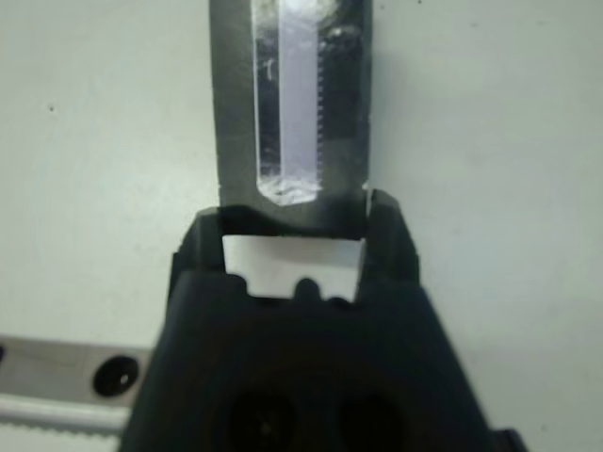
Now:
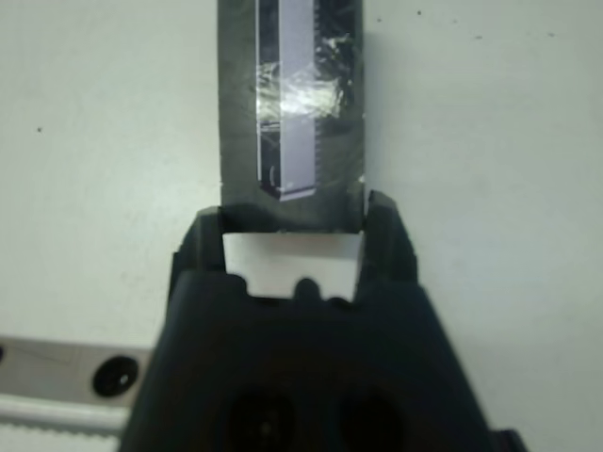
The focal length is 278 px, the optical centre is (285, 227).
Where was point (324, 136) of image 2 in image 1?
moved
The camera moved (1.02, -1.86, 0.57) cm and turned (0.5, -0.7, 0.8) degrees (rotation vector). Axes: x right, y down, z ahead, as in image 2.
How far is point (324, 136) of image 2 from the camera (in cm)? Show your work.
Match in image 1: it moved, so can't triangulate
Depth ≈ 10.8 cm
